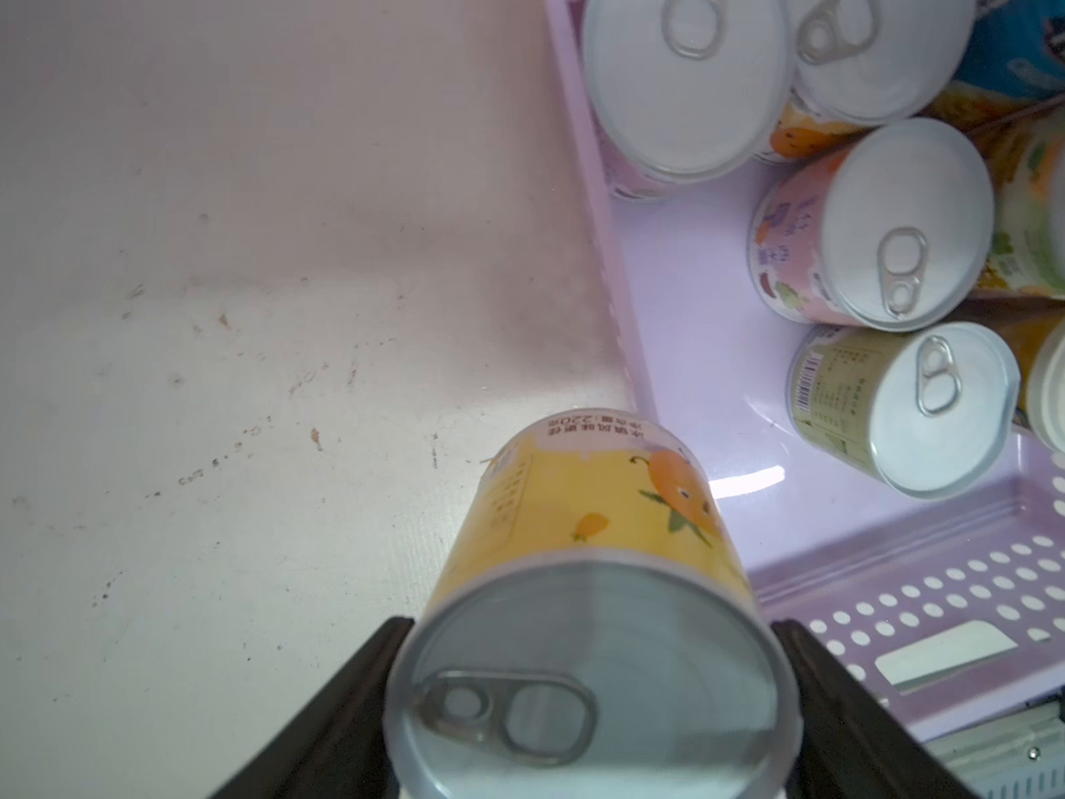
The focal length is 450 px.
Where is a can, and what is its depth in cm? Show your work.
Location: (868, 237)
Edge pixels: (834, 153), (919, 327)
Span in the image = √((919 - 834)² + (327 - 153)²) = 194 px
True span ≈ 7.6 cm
Depth = focal length × true span / span in the image = 450 × 7.6 / 194 = 17.6 cm
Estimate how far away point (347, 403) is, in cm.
21.9
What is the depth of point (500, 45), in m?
0.200
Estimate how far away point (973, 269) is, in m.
0.185
